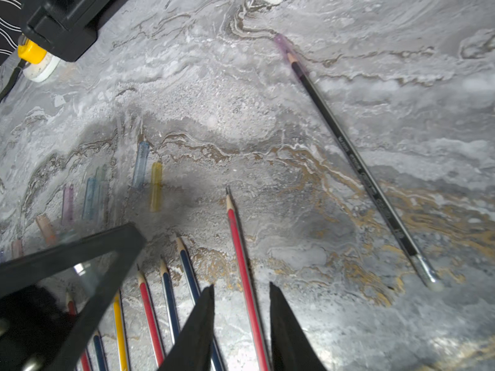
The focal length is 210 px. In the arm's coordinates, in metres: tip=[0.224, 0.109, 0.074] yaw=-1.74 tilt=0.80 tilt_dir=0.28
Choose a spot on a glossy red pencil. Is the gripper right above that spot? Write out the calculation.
Glossy red pencil: pixel (155, 335)
Going straight down, the gripper lands at: (281, 275)
Offset right in the picture: about -0.115 m
Offset up in the picture: about -0.055 m
Picture right, in the arm's axes = (cos(yaw), sin(yaw)) = (cos(-1.74), sin(-1.74)) = (-0.168, -0.986)
Picture up, in the arm's axes = (-sin(yaw), cos(yaw)) = (0.986, -0.168)
Move = offset right * picture right + offset up * picture up = -0.115 * (-0.168, -0.986) + (-0.055) * (0.986, -0.168) = (-0.035, 0.123) m
New position = tip + move = (0.224, 0.109) + (-0.035, 0.123) = (0.189, 0.232) m
Distance to move = sqrt((-0.035)^2 + 0.123^2) = 0.128 m
Lined up (within 0.02 m)? 0.128 >= 0.02, so no
